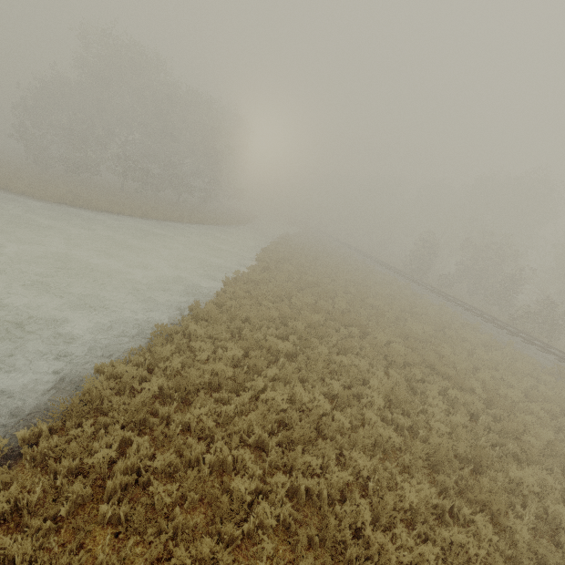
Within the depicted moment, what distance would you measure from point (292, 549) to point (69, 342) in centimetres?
728

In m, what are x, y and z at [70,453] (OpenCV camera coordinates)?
(-3.34, 2.70, 4.60)

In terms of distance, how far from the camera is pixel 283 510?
15.1 feet

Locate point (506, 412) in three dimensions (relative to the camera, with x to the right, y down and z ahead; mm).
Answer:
(7268, 4226, 9475)

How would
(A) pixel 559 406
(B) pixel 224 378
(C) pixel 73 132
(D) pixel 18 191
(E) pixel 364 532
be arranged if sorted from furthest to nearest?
(C) pixel 73 132, (D) pixel 18 191, (A) pixel 559 406, (B) pixel 224 378, (E) pixel 364 532

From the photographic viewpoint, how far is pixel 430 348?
13.2 metres

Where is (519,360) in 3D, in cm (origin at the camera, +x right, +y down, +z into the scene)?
(1246, 410, 1531)

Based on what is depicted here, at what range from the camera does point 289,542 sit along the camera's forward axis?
178 inches

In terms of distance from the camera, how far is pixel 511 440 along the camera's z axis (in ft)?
27.4

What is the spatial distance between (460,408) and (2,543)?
1010 cm

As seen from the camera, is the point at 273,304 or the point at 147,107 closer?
the point at 273,304

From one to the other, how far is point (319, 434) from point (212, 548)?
345 centimetres

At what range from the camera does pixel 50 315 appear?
8.95m

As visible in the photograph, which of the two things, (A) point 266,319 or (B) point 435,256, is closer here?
(A) point 266,319

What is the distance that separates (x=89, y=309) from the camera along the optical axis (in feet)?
32.4

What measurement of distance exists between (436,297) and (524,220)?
2488cm

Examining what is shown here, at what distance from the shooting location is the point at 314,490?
5135mm

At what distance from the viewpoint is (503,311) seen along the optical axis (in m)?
27.3

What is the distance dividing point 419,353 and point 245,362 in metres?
8.59

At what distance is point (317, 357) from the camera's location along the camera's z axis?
9655 millimetres

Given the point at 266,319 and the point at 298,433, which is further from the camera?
the point at 266,319

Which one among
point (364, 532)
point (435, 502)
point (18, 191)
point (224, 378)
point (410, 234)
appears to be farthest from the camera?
point (410, 234)
